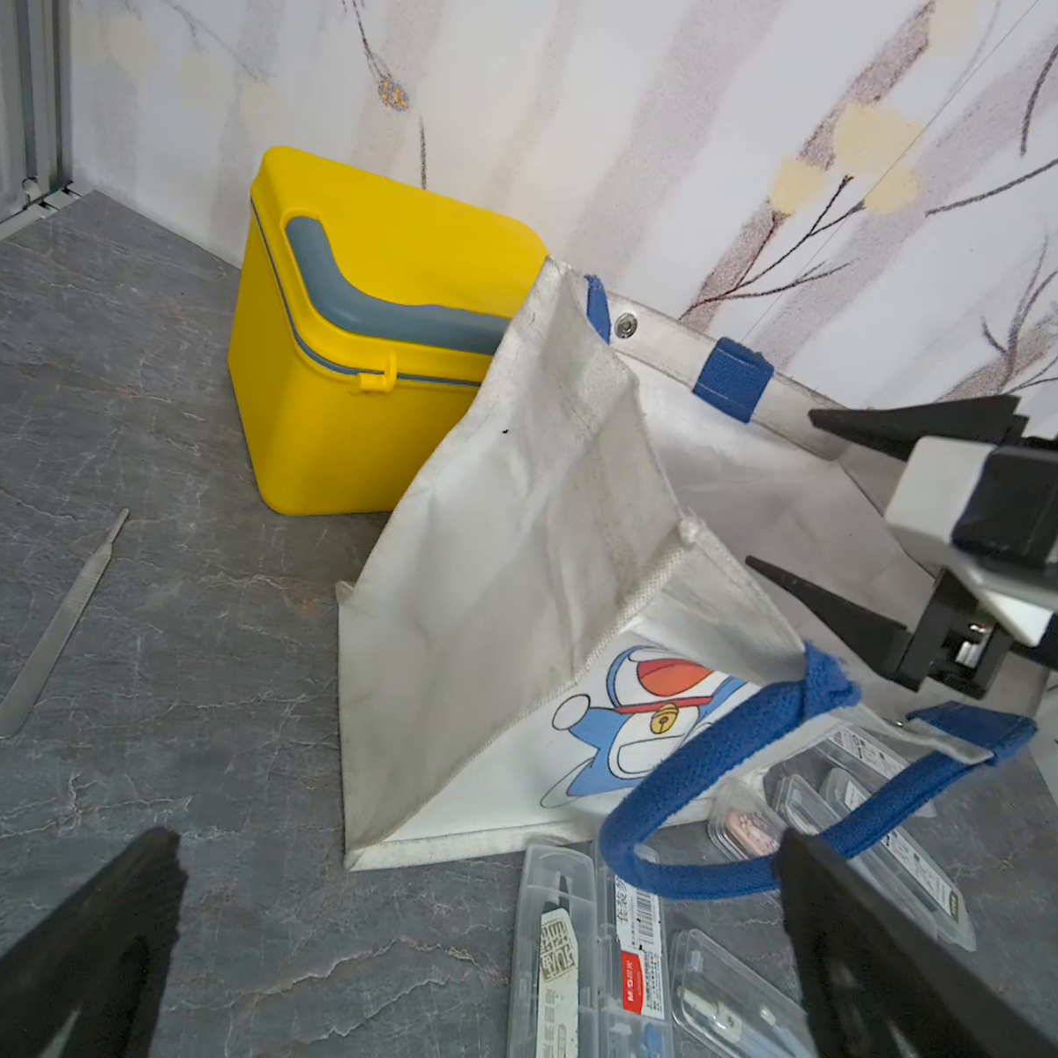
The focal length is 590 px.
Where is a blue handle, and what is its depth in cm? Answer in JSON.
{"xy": [784, 703], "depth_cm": 17.8}
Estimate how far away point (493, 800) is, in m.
0.30
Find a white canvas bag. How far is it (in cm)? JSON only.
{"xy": [561, 626], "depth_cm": 19.1}
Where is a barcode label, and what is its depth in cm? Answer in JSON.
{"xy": [649, 945], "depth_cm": 31.5}
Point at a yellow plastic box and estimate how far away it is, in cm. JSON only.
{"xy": [384, 277], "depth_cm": 30.7}
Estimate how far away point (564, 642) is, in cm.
18.7
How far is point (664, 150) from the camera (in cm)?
44.5
